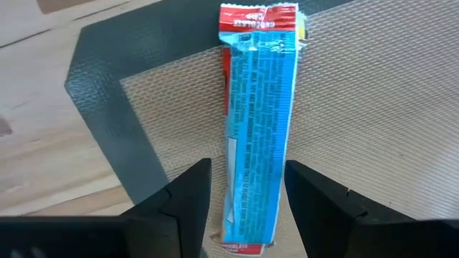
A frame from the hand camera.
* **distance camera to the blue granola bar at 258,122 (centimetres):** 10.7
* **shift to point the fingers at the blue granola bar at 258,122 (centimetres; positive means right and down):** [0.2, -2.2]
